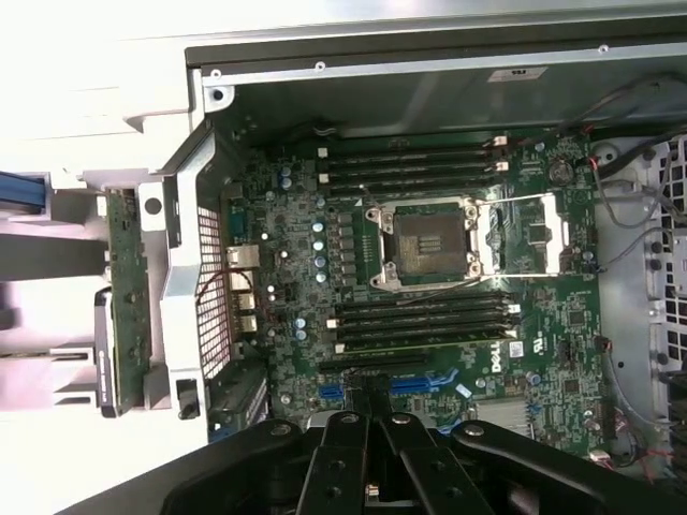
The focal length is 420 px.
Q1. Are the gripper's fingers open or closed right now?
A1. The gripper's fingers look closed, with their tips together.

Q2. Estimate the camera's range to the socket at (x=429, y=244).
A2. around 35.0cm

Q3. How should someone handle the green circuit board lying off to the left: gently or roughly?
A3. Gently

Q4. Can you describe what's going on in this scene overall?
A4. A desktop computer case lies open, showing a green Dell motherboard with an exposed processor socket and rows of memory slots on both sides of it. A black robotic gripper reaches in from the bottom of the view. Another green circuit board sits outside the case on the left, and cables run along the right side.

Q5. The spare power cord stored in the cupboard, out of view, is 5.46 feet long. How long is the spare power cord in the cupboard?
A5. 5.46 feet

